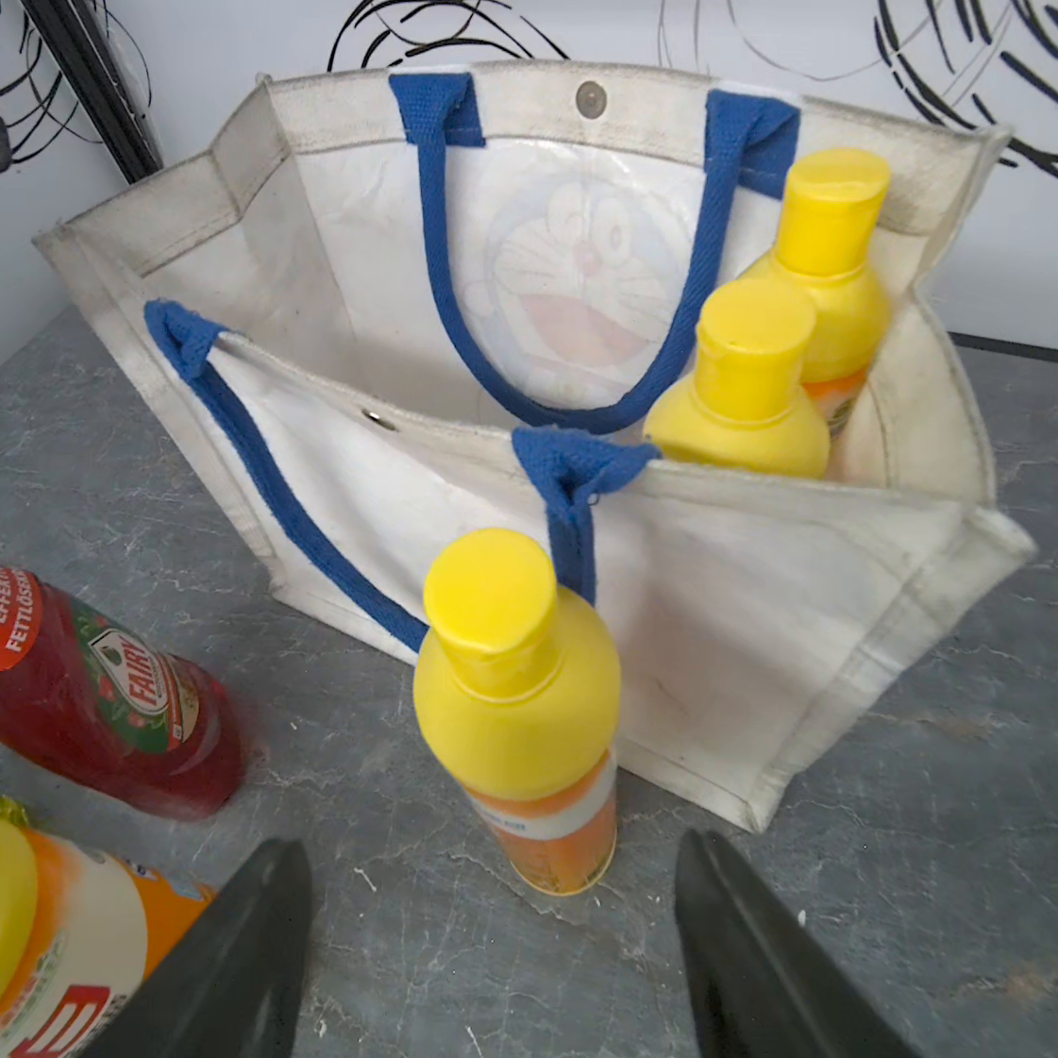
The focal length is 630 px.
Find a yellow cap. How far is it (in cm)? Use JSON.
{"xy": [839, 181], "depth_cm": 18.4}
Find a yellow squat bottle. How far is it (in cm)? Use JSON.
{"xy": [518, 673], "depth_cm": 13.2}
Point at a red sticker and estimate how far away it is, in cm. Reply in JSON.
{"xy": [8, 626], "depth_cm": 24.0}
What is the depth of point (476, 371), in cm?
38.5
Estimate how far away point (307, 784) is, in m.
0.35
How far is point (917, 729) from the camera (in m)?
0.32
